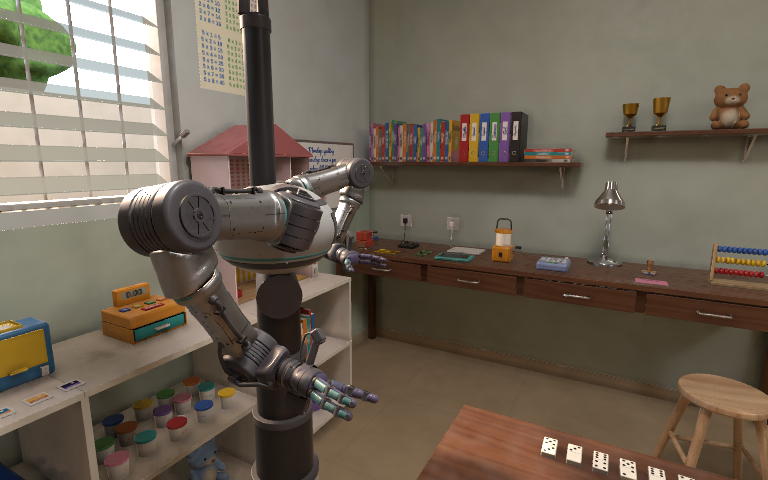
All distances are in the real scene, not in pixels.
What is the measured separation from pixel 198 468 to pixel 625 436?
1.917 meters

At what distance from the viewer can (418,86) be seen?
2.781 meters

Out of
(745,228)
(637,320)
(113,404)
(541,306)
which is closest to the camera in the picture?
(113,404)

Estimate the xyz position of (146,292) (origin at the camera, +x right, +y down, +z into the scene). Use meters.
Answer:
(-0.852, 0.188, 1.535)

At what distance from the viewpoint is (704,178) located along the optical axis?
214.7cm

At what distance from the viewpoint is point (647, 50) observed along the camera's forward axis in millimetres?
2175

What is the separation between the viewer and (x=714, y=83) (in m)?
2.070

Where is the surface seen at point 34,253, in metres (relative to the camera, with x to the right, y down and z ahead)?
(-1.077, 0.042, 1.319)

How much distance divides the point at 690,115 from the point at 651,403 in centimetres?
153.4

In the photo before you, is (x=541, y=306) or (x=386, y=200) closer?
(x=541, y=306)

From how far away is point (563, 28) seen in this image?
2.338 metres

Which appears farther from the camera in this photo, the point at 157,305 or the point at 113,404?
the point at 113,404

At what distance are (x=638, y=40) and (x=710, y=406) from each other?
68.82 inches

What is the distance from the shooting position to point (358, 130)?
2882 mm

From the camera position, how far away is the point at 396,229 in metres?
3.022

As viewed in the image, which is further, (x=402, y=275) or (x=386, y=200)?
(x=386, y=200)

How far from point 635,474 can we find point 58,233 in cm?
167.0

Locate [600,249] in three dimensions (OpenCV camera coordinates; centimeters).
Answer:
(122.5, 5.4, 242.2)

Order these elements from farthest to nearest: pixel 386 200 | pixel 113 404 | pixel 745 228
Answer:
pixel 386 200 > pixel 745 228 > pixel 113 404

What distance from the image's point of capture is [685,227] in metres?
2.216

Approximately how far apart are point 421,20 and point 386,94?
0.497m

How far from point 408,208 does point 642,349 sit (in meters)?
1.624

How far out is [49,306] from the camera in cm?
136.7
